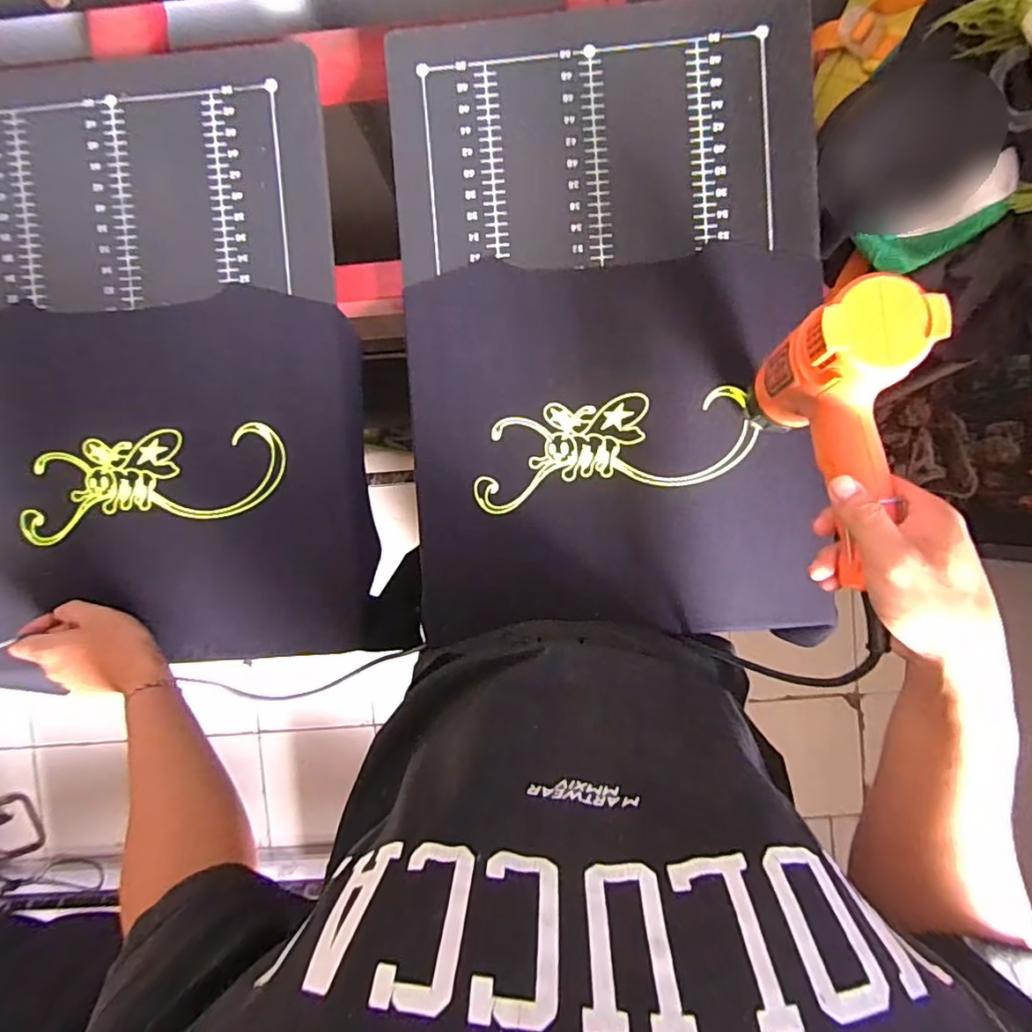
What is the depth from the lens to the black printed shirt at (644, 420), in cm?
55.9
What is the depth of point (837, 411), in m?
0.365
